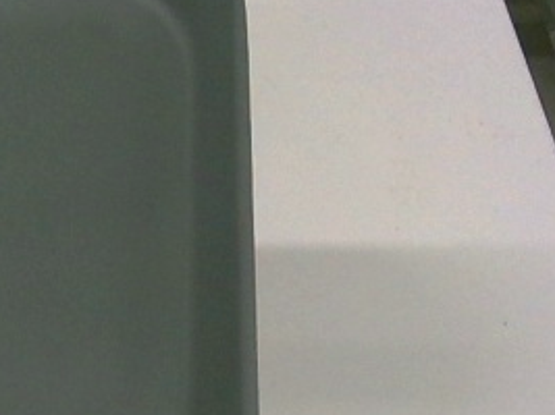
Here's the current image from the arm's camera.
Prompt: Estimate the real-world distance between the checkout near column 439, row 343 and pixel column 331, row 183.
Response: ~7.1 cm

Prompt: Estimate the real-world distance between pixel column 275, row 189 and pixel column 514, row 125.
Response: ~9.0 cm

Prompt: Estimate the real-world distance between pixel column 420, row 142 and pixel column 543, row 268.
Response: ~6.4 cm

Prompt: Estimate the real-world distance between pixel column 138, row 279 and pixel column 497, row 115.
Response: ~22.5 cm

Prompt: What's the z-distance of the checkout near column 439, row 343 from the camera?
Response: ~25.0 cm

